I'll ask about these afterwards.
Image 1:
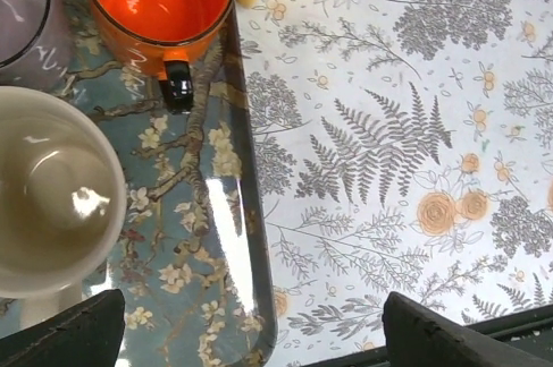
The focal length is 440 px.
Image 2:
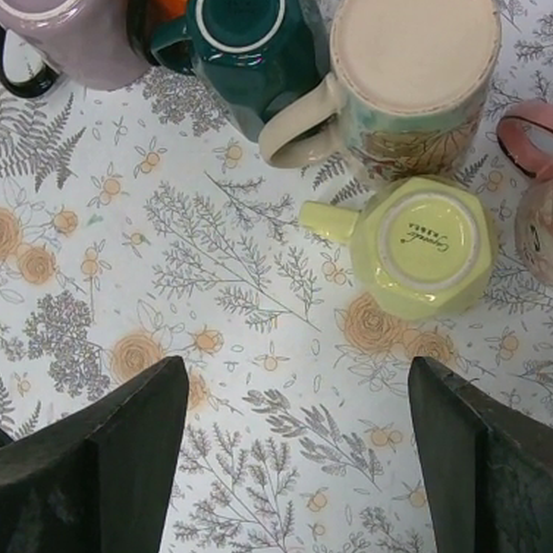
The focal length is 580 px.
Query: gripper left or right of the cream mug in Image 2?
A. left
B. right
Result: A.
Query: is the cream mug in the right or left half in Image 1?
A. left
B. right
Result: A.
